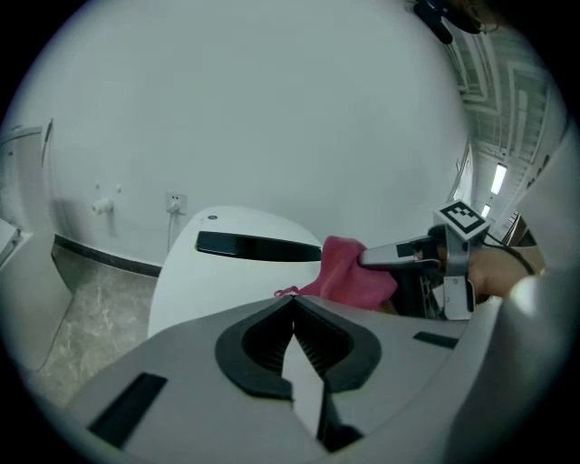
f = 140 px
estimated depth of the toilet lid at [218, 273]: 205 mm
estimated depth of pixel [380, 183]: 666 mm
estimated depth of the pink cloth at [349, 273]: 188 mm
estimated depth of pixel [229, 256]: 238 mm
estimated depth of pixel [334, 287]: 181 mm
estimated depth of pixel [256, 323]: 65 mm
